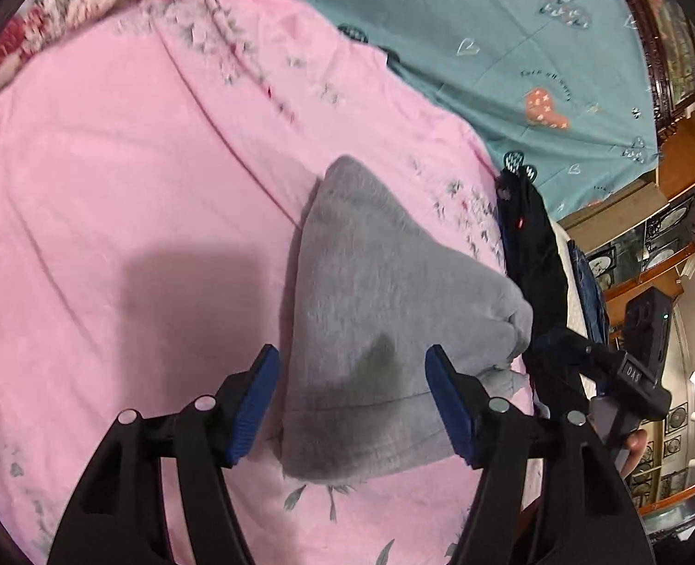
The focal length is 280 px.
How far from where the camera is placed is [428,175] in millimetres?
454

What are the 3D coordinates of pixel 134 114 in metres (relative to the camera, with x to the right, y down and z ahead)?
(-0.172, -0.134, 0.148)

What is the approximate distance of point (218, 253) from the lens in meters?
0.17

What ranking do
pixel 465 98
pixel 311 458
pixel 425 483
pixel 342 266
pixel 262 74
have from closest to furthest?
pixel 311 458, pixel 342 266, pixel 425 483, pixel 262 74, pixel 465 98

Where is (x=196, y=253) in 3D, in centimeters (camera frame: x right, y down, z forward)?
(-9.7, -1.8, 16.2)

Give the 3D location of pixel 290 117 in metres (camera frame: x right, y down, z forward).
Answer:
(-0.064, -0.181, 0.268)

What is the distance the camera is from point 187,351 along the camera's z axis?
0.474 ft

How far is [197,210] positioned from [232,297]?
0.07 meters

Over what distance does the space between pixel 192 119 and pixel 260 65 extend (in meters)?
0.14

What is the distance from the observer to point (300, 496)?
0.462 feet

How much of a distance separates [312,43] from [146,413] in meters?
0.49

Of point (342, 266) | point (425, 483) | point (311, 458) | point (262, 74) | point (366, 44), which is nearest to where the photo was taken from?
point (311, 458)

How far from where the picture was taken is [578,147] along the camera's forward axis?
1.982ft

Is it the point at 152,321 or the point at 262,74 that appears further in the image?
the point at 262,74

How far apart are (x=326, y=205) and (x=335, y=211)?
1.1 cm

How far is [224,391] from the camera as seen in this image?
8.1cm

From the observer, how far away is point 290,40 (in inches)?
11.68

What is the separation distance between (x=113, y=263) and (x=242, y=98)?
0.676 ft

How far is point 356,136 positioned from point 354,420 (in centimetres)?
33.5

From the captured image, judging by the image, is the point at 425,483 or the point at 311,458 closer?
the point at 311,458

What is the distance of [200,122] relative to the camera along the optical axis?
7.57 inches

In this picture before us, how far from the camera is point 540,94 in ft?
1.55

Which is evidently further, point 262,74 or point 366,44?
point 366,44
